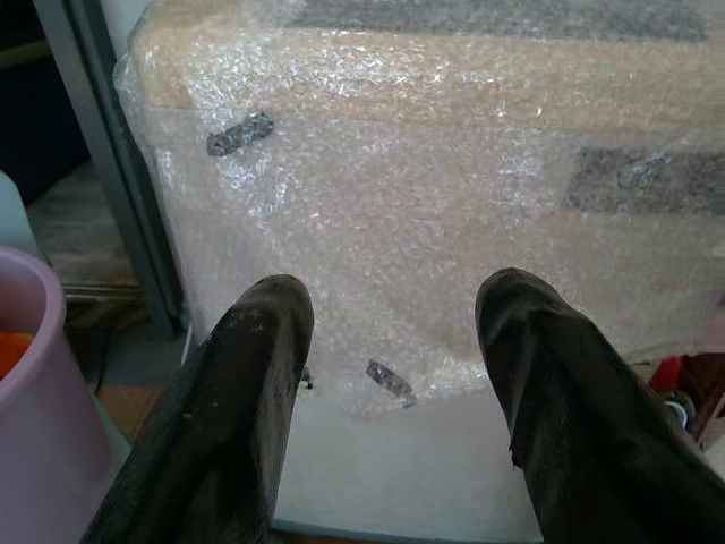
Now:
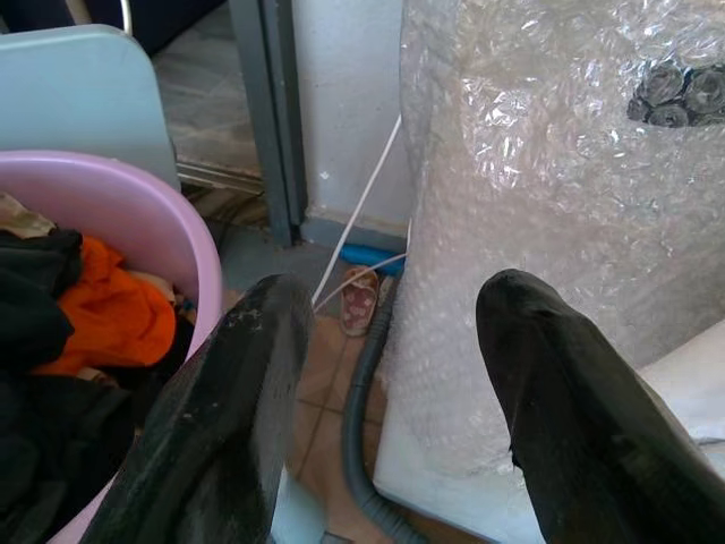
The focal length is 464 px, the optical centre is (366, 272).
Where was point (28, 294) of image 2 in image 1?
out of view
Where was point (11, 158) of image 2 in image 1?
out of view
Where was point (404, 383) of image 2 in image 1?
hidden
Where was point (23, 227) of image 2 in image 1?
out of view
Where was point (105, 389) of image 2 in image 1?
out of view
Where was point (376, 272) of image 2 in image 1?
hidden
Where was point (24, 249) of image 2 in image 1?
out of view
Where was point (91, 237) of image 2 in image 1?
out of view
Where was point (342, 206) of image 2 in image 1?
hidden
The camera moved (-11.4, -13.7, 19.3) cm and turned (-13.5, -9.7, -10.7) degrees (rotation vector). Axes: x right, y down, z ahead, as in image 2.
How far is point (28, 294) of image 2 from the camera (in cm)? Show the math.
Same point in image 1: out of view, so can't triangulate
Estimated depth ≈ 26.1 cm
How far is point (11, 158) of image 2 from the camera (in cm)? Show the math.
Same point in image 1: out of view, so can't triangulate
Estimated depth ≈ 36.5 cm
